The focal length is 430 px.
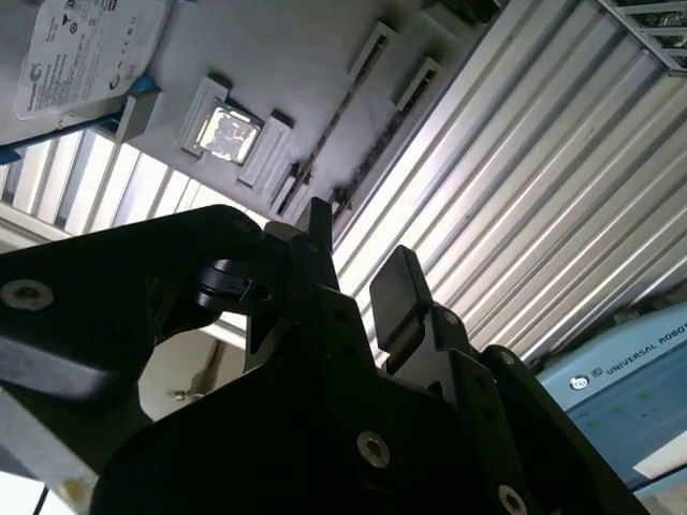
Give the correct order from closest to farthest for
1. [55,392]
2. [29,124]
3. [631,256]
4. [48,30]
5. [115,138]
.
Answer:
[55,392]
[48,30]
[29,124]
[115,138]
[631,256]

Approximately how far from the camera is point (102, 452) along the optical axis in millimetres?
60

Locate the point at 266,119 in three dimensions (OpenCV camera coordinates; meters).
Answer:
(-0.052, -0.095, 0.292)

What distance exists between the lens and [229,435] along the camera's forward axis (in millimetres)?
64

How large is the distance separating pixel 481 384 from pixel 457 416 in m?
0.012

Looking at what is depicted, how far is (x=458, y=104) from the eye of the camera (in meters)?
0.295

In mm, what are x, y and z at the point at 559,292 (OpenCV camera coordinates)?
(191, 31, 371)

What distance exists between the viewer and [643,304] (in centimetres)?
37.6

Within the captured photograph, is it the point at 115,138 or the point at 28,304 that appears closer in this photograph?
the point at 28,304

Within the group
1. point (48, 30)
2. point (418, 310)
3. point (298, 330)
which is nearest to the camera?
point (298, 330)

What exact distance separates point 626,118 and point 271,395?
33.5 cm

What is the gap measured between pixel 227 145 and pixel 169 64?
6.1cm

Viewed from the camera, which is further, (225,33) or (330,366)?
(225,33)

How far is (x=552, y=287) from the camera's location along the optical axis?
0.368m

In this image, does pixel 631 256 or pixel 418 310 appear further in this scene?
pixel 631 256

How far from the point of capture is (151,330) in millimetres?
71

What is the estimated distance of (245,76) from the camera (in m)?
0.279

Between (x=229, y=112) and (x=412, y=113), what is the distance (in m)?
0.124

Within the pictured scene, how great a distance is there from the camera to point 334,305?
0.091m

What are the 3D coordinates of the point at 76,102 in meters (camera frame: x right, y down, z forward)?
(-0.136, -0.079, 0.214)

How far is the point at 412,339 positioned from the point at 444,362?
0.065ft

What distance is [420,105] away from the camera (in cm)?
28.4
